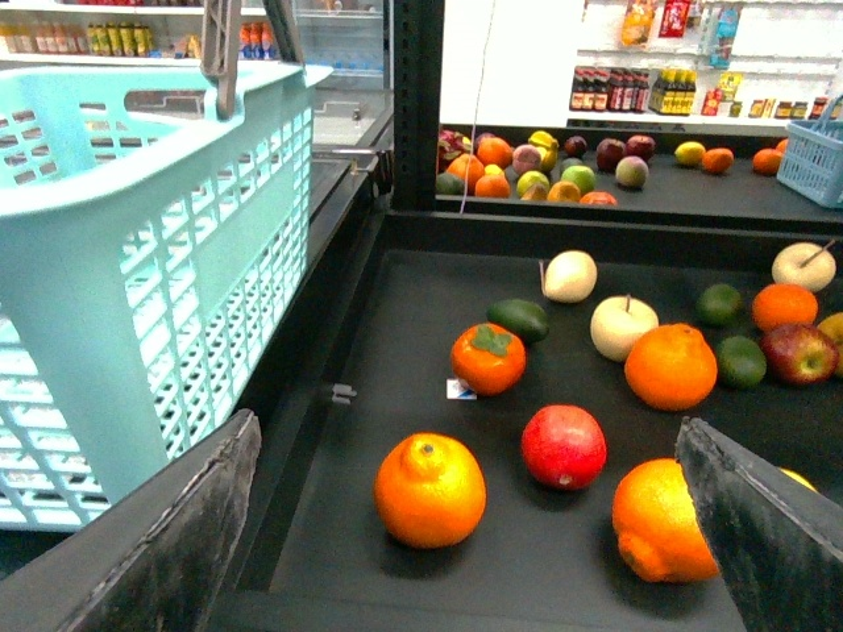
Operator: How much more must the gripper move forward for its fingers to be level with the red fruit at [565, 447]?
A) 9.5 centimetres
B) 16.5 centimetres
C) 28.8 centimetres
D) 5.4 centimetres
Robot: C
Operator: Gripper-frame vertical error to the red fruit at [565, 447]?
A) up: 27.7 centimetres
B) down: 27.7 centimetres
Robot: B
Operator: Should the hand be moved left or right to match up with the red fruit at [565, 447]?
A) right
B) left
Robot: A
